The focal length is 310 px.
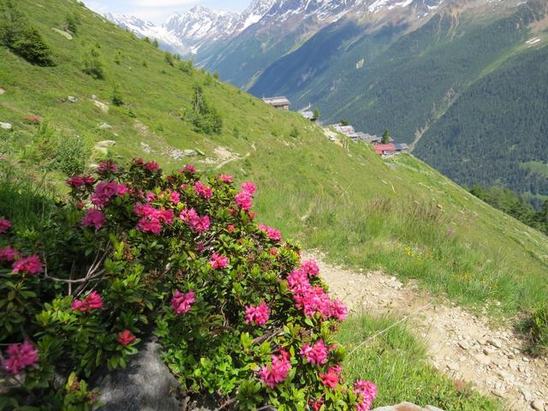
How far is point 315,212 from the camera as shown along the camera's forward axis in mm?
9719

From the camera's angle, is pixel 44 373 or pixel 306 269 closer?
pixel 44 373

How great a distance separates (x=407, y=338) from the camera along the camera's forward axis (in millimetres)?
4770

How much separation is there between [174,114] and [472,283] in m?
26.8

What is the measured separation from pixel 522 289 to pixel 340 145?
153 ft

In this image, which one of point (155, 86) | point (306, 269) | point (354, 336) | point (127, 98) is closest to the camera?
point (306, 269)

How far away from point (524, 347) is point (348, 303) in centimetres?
274

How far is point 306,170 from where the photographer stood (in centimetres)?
3081

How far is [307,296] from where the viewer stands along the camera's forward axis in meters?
2.76

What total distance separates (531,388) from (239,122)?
34.1 metres

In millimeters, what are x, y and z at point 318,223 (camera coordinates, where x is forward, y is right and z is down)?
(9266, 1327, 518)

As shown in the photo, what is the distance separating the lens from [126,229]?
9.49 feet

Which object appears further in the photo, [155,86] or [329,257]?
[155,86]

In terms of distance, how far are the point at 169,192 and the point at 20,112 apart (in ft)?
43.9

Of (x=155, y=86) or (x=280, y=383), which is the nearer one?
(x=280, y=383)

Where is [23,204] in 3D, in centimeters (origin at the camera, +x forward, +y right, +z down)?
(449, -358, -2)

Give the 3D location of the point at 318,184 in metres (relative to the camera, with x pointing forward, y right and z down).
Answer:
(28.95, 4.15, -1.94)

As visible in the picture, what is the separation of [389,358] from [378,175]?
40.9m

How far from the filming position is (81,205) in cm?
321

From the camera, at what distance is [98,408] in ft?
6.83

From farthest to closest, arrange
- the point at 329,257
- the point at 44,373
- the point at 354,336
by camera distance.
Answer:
the point at 329,257 → the point at 354,336 → the point at 44,373

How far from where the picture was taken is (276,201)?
10.5 metres

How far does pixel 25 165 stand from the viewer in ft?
26.4
